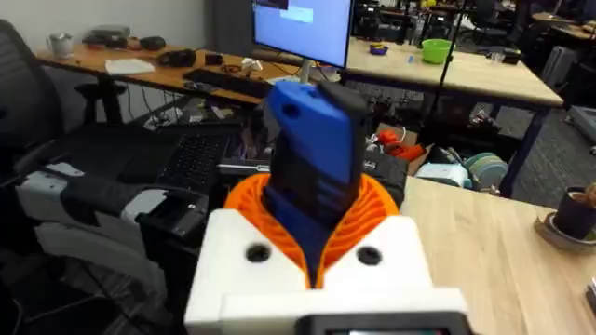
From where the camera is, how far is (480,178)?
3.279 ft

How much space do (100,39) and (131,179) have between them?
166.0cm

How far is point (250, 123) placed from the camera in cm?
97.5

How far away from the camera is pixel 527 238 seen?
73.0cm

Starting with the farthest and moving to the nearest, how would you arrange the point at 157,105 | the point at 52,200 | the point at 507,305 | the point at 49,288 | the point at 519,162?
the point at 157,105 → the point at 519,162 → the point at 49,288 → the point at 507,305 → the point at 52,200

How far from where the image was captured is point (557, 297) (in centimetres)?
59.7

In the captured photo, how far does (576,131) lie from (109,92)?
172.90 inches

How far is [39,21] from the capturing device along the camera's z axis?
1.83m

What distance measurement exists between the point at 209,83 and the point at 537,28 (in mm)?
5844

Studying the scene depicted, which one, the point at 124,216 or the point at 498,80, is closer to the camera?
the point at 124,216

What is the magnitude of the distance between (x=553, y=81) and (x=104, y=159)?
219.19 inches

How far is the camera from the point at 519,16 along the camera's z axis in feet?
19.54

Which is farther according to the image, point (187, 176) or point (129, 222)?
point (187, 176)

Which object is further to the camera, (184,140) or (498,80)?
(498,80)

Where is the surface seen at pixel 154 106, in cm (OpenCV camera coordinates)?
(-132.6, -50.4, 305.1)

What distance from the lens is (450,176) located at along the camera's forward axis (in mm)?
917

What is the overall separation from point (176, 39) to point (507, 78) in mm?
2710

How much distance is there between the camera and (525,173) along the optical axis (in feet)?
9.04

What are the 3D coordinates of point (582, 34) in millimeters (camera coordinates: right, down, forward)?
(3812, -1741, 4625)

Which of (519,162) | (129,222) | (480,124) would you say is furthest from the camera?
(480,124)

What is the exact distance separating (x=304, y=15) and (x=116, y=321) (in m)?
1.50

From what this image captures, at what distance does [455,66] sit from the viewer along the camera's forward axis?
238.2 centimetres

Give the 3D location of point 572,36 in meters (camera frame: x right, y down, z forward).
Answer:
(3.743, -1.748, 4.711)
